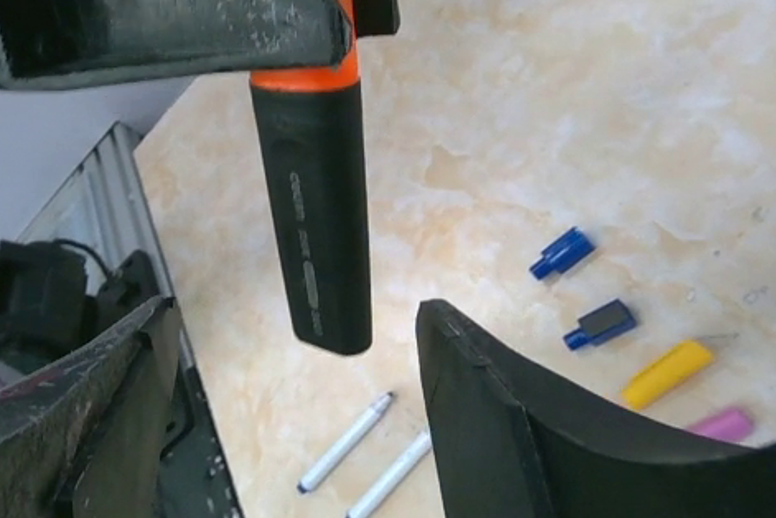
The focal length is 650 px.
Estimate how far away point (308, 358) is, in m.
0.435
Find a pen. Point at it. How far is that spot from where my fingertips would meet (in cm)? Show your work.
Where the fingertips would meet: pixel (301, 311), depth ≈ 14.9 cm
Pen: pixel (378, 408), depth ≈ 38.0 cm
Forward = object depth - fingertip depth = 38.0 - 14.9 = 23.1 cm
Right of the fingertips ≈ 3.9 cm
Down from the fingertips ≈ 8.9 cm
Distance = sqrt(forward^2 + right^2 + down^2) = sqrt(23.1^2 + 3.9^2 + 8.9^2) = 25.1 cm
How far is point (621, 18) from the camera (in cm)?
37.7
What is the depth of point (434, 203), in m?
0.417
